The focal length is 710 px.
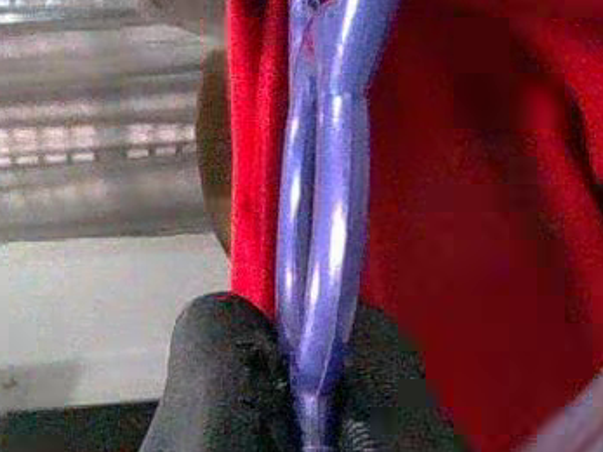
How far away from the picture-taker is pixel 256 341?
75mm

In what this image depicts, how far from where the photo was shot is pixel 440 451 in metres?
0.066

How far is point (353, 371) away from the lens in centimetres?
7.3

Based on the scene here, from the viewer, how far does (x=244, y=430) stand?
62 mm

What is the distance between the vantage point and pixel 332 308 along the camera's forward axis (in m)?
0.065

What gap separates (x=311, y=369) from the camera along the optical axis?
0.222 feet

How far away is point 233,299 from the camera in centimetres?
8.5

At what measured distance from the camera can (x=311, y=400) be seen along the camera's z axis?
0.069 metres
